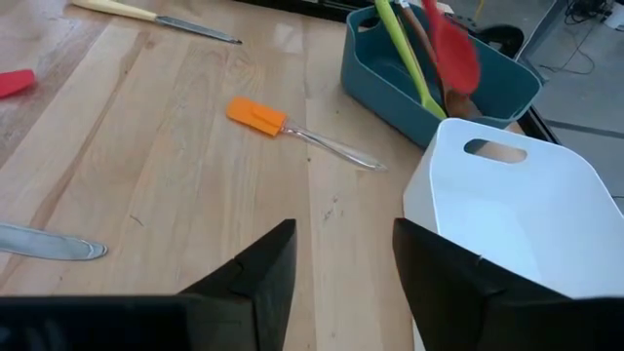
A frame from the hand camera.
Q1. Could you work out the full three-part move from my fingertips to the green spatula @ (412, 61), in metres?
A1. 0.100 metres to the right, 0.053 metres up, 0.282 metres forward.

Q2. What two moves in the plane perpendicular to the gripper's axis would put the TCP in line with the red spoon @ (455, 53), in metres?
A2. 0.155 metres to the right, 0.063 metres up.

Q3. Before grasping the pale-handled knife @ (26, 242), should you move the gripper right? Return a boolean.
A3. False

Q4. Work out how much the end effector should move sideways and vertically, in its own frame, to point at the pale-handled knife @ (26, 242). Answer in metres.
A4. 0.199 metres to the left, 0.056 metres down.

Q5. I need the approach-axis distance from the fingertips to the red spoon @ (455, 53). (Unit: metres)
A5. 0.299 metres.

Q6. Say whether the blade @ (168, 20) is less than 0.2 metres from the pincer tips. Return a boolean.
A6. False

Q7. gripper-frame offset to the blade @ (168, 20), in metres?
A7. 0.194 metres to the left, 0.101 metres up, 0.337 metres forward.

